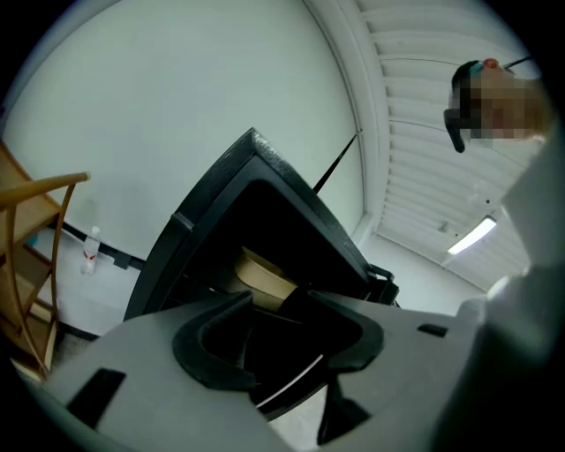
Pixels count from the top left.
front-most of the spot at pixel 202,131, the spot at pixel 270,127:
the spot at pixel 202,131
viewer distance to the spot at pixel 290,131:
766 millimetres
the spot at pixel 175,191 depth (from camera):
492 millimetres
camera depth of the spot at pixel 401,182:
1752 millimetres
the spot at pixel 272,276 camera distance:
277 millimetres
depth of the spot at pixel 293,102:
685 millimetres
